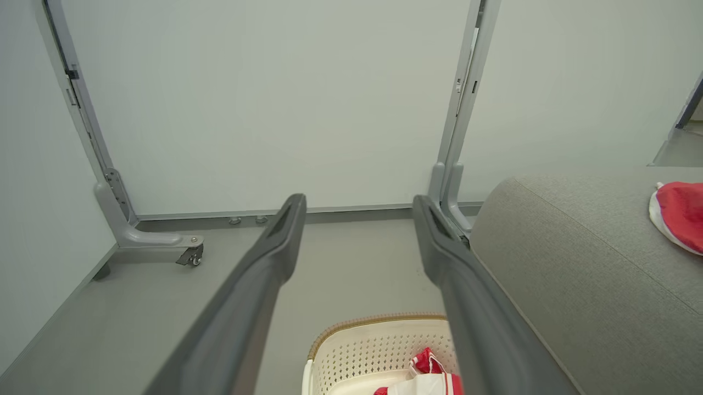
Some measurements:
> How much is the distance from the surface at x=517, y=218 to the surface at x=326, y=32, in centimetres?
around 60.8 centimetres
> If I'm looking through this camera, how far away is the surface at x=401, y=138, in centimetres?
around 81.9 centimetres
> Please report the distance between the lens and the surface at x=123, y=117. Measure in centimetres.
around 65.3 centimetres
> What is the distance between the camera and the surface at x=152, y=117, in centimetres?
around 66.5 centimetres
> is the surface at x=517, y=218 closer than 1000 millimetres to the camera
yes
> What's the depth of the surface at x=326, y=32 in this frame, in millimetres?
around 648 millimetres
